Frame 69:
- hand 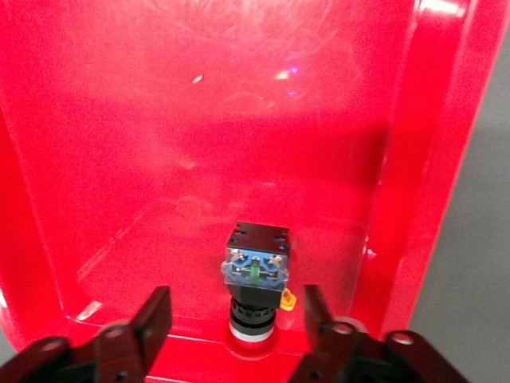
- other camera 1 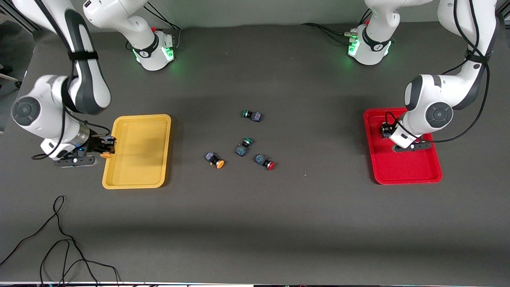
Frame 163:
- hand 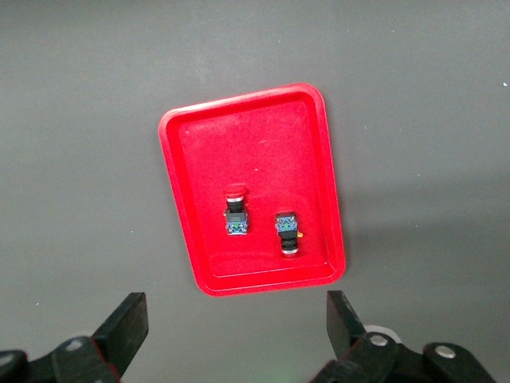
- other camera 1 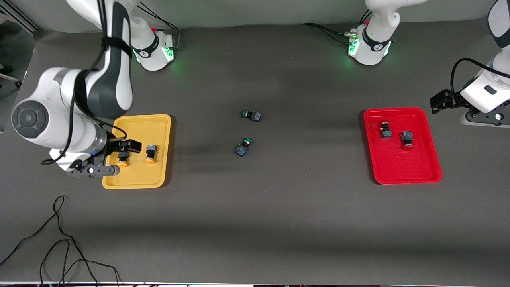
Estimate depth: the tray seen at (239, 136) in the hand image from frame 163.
roughly 51 cm
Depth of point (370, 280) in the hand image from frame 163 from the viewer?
roughly 54 cm
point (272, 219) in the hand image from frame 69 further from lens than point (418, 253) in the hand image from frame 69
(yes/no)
yes
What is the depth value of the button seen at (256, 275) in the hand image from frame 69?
roughly 16 cm
